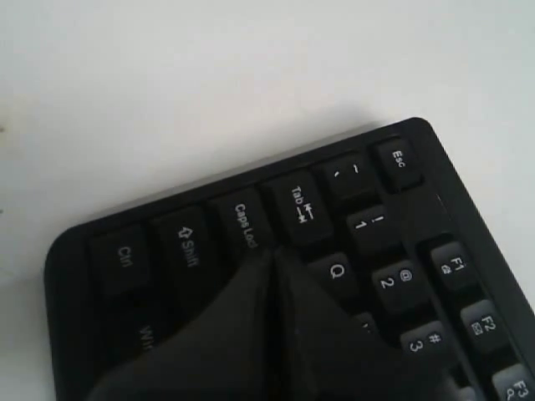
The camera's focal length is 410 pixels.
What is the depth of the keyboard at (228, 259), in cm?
12.9
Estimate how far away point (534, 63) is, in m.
0.184
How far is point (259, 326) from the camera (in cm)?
7.4
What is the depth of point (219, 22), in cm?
17.8
